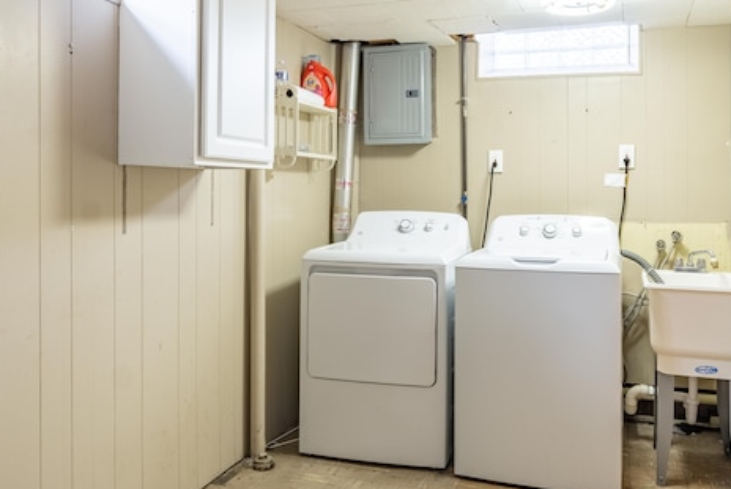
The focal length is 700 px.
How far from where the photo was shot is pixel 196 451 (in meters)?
2.78

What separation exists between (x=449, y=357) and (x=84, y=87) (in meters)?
1.85

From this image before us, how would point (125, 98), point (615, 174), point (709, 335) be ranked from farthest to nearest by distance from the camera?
point (615, 174)
point (709, 335)
point (125, 98)

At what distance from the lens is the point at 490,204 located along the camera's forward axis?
3.87 meters

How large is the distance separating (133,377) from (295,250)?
1352 mm

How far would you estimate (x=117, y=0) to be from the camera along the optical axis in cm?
228

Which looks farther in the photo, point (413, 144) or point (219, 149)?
point (413, 144)

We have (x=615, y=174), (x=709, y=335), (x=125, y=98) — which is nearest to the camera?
(x=125, y=98)

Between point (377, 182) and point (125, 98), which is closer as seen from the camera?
point (125, 98)

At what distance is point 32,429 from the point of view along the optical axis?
6.49ft

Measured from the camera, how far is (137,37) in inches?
89.3

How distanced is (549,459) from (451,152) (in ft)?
5.81

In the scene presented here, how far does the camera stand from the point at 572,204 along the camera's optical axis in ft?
12.2

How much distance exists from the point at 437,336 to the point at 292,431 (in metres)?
1.05

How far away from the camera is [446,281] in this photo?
3055 mm

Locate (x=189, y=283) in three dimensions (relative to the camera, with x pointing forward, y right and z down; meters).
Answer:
(2.71, -0.68, 0.15)

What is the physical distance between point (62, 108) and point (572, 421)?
2202 mm

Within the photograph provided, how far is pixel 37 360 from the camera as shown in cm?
198

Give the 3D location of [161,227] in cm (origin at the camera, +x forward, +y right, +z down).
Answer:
(252, -73, -6)

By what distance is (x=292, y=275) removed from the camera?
3.59m

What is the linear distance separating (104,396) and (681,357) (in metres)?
2.18

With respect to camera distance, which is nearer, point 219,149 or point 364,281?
point 219,149

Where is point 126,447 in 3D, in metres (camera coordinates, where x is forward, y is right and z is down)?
(2.37, -0.80, 0.68)
